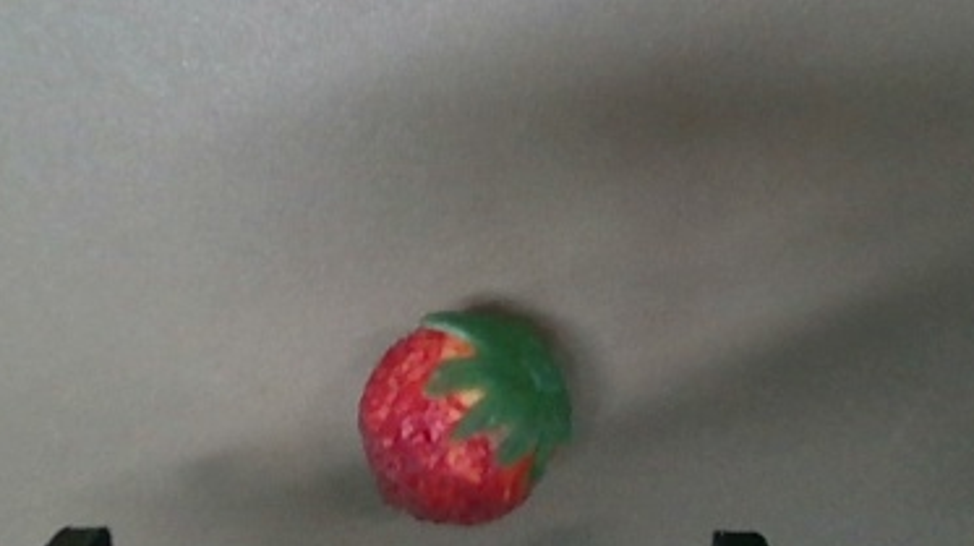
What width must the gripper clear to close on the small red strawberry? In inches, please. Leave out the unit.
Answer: 1.3
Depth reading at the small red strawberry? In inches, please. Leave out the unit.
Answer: 5.8
